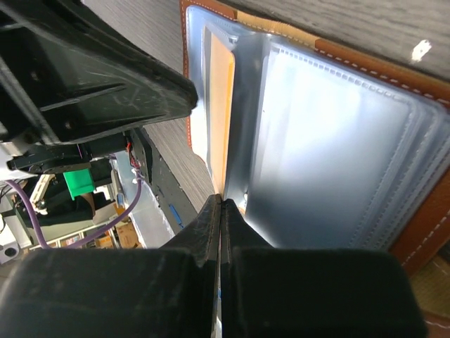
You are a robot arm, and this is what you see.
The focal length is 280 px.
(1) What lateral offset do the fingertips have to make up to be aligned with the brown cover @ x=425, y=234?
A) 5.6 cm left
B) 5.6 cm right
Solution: B
